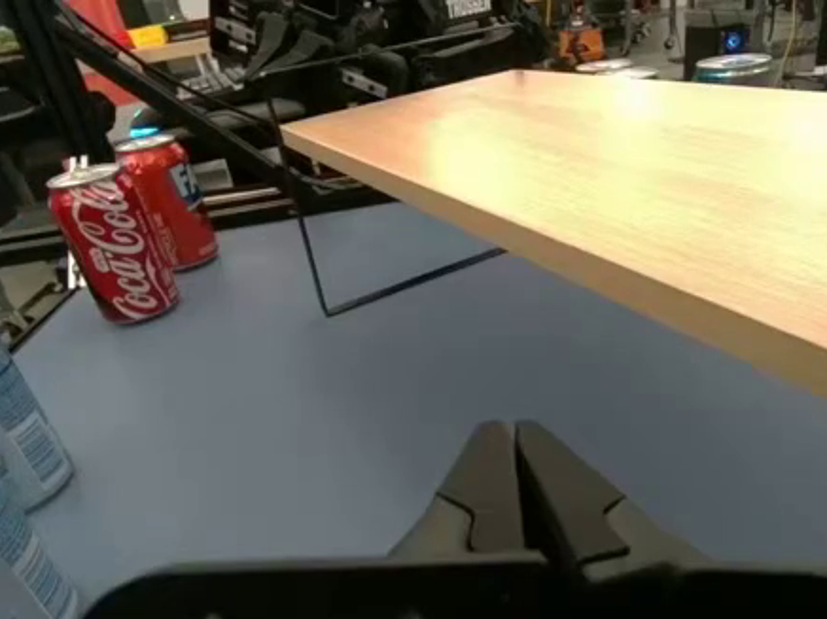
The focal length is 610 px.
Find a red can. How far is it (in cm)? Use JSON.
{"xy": [97, 207], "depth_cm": 48.8}
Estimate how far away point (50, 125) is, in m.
0.84
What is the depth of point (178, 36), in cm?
283.4
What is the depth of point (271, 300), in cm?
55.8
